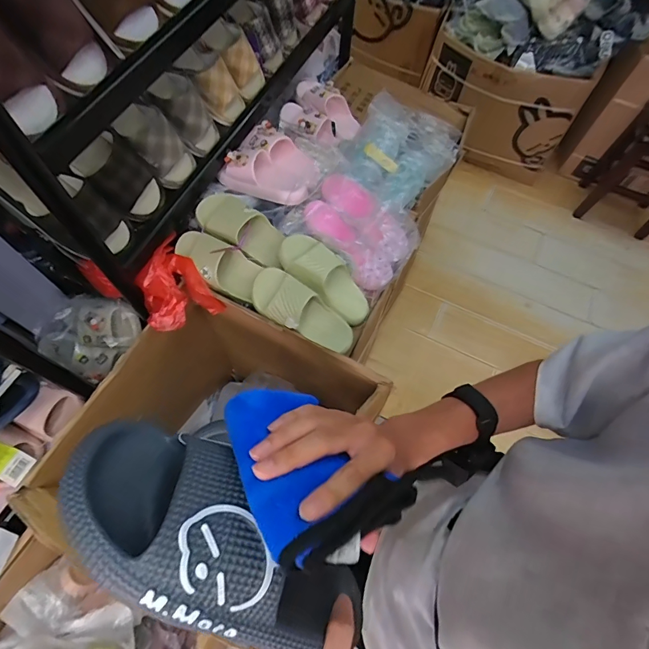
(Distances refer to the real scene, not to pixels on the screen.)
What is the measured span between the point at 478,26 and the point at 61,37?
1.876 meters

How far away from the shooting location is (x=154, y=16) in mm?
609

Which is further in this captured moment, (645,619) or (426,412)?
(426,412)

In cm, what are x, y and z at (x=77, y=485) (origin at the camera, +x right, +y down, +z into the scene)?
(-15.2, 9.9, 24.5)

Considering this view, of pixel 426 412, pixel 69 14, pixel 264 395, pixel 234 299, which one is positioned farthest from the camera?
pixel 234 299

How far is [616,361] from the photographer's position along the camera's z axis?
13.93 inches

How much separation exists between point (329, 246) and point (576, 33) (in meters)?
1.419

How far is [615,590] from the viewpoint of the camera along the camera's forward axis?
0.234m

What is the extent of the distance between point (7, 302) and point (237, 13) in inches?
32.52

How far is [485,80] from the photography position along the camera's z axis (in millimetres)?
1706

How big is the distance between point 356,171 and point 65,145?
55.3 centimetres

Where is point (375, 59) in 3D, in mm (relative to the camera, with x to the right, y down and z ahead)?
(285, -1479, 2219)

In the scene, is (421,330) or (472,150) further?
(472,150)

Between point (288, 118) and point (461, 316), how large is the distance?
111.2cm

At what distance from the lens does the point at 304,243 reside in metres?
0.822

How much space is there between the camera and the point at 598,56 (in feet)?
4.937

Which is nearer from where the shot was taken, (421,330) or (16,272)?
(16,272)

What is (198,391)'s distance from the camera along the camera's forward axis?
1.319m

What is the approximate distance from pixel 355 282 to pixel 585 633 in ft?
2.284

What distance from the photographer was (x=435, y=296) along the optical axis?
179.1cm

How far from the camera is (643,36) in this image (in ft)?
5.228

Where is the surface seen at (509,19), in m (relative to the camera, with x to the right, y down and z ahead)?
(0.785, -1.296, 1.686)

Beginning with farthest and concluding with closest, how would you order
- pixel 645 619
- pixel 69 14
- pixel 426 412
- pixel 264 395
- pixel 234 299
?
pixel 234 299 → pixel 69 14 → pixel 426 412 → pixel 264 395 → pixel 645 619
